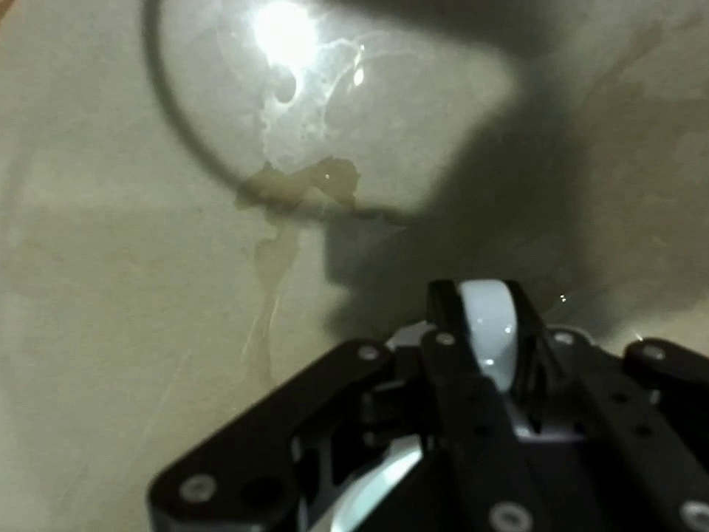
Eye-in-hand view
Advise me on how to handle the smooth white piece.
Grip it firmly but gently.
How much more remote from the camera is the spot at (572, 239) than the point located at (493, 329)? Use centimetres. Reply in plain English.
5.3 cm farther.
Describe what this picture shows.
A black gripper with a smooth white curved piece between its jaws is seen above a pale, shiny surface with brownish wet-looking stains and dark shadows.
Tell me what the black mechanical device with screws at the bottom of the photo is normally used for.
Grasping and holding objects.
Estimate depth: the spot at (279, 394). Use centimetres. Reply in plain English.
10.6 cm, roughly.
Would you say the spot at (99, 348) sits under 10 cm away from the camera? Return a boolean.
false
